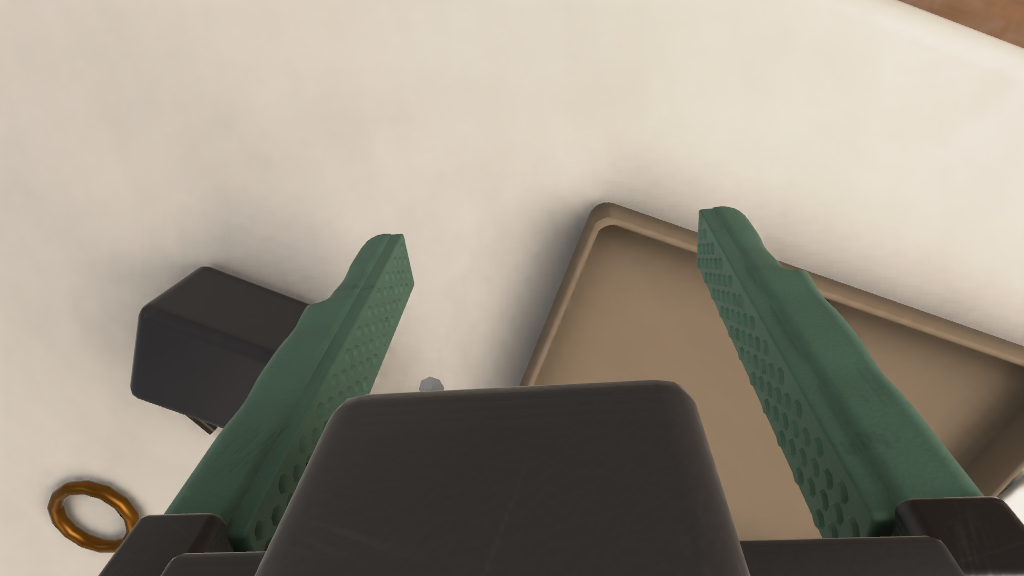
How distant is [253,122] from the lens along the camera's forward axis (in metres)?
0.253

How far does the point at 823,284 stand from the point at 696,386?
75 mm

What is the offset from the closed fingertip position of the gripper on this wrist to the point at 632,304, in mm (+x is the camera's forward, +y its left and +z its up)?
(103, -44, -19)

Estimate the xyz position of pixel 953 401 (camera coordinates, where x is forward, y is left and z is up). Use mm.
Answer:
(278, -206, -53)

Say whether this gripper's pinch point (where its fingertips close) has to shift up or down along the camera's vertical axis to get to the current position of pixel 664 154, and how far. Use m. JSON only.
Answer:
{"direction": "up", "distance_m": 0.044}

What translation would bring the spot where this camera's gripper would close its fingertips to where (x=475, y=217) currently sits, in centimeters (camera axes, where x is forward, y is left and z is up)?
(9.5, 2.7, 2.0)

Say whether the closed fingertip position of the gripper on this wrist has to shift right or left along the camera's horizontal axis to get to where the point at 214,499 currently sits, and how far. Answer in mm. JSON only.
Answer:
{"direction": "left", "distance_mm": 54}

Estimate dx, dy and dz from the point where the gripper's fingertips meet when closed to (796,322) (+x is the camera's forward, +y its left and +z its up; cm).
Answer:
(-6.0, -4.1, -1.7)

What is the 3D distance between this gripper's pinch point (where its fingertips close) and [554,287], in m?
0.107

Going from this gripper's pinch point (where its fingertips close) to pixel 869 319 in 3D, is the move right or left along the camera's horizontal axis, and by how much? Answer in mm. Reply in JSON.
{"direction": "right", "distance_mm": 148}

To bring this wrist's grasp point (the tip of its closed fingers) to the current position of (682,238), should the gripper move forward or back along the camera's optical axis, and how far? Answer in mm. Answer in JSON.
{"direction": "forward", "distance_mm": 70}

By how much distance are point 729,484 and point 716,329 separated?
93mm

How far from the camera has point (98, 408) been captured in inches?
12.90

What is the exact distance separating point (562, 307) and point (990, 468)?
21.6 cm

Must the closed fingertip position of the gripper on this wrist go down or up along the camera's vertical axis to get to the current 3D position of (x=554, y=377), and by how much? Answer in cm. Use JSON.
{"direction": "down", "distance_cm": 5.5}

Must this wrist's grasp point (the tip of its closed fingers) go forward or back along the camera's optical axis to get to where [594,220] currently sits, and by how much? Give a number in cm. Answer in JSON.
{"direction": "forward", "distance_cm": 7.1}

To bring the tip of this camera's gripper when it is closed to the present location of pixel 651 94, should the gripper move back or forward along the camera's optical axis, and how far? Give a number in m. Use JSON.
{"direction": "forward", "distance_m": 0.067}

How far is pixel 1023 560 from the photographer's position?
6.4 centimetres

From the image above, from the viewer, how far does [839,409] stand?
0.088 meters

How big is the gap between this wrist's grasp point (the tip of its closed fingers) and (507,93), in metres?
0.099
